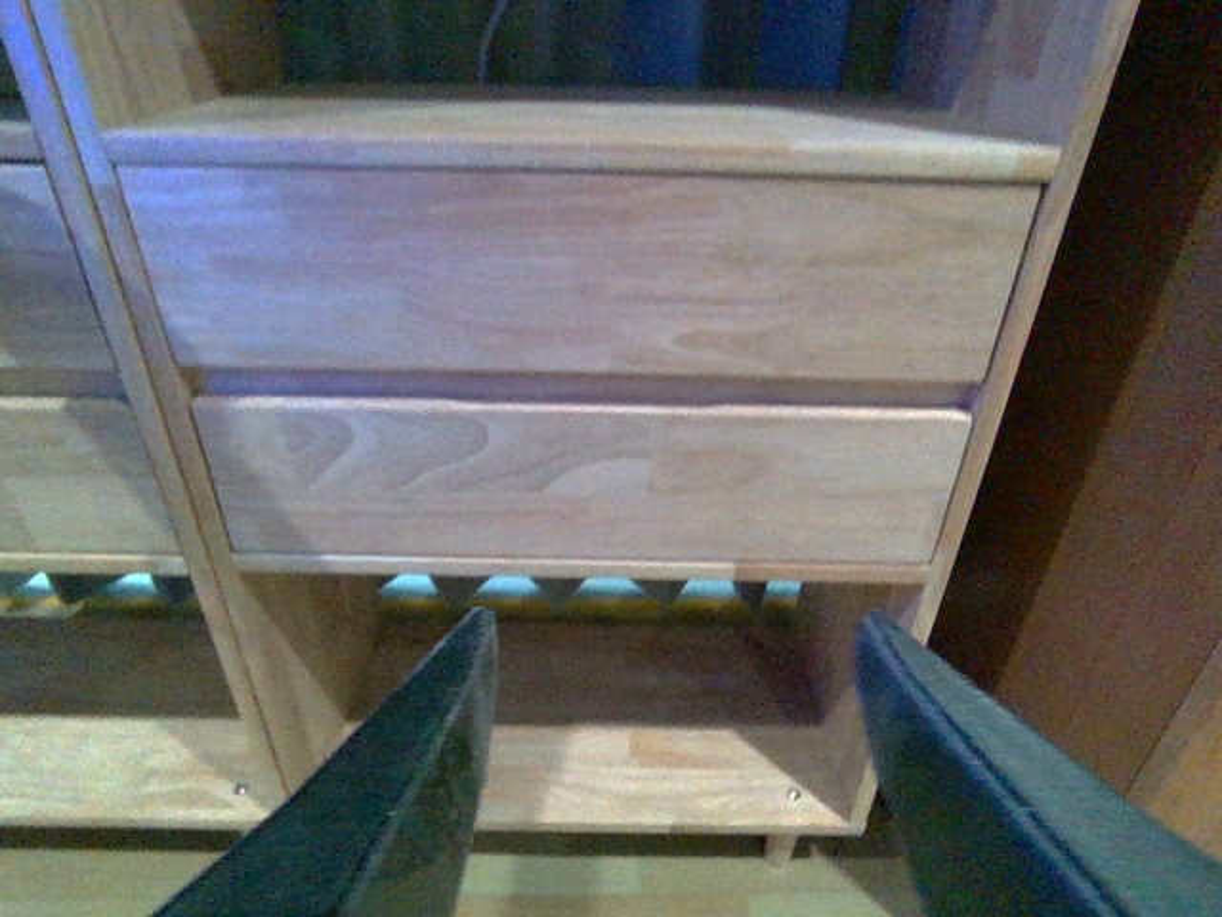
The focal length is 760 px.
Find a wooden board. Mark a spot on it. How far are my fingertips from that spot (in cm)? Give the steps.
Where the fingertips would meet: at (670, 638), depth ≈ 10.0 cm
Wooden board: at (409, 272), depth ≈ 46.3 cm
Forward = object depth − fingertip depth = 46.3 − 10.0 = 36.3 cm
Right of the fingertips ≈ -13.0 cm
Down from the fingertips ≈ -14.1 cm
Total distance = √(forward² + right² + down²) = √(36.3² + (-13.0)² + (-14.1)²) = 41.1 cm
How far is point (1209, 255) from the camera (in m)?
0.486
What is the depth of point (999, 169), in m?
0.432
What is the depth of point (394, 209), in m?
0.443
